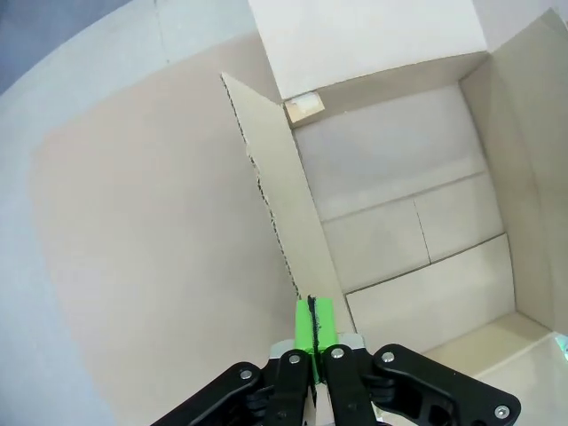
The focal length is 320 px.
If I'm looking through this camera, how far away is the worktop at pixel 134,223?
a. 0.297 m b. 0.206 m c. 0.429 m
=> c
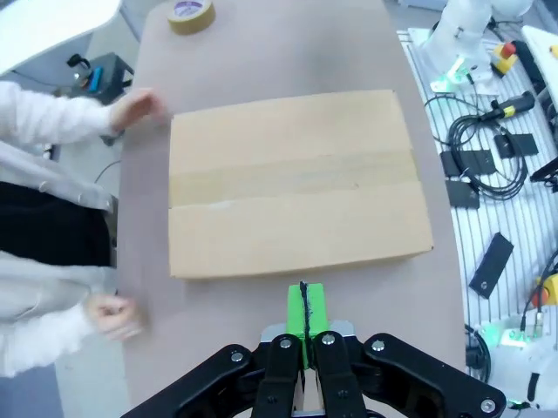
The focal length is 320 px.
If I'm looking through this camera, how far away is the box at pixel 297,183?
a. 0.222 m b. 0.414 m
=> b
